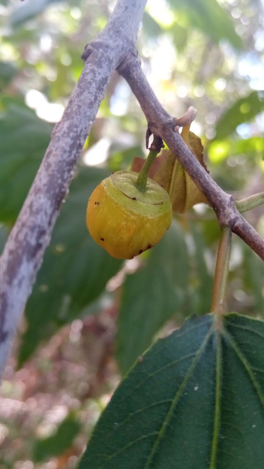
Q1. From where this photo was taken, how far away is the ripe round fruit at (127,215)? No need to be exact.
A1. around 6 centimetres

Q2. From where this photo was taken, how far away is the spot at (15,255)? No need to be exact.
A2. around 5 centimetres

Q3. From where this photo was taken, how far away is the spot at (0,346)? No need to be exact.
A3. around 5 centimetres

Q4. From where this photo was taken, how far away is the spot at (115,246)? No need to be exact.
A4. around 7 centimetres

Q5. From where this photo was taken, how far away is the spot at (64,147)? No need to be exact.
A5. around 6 centimetres

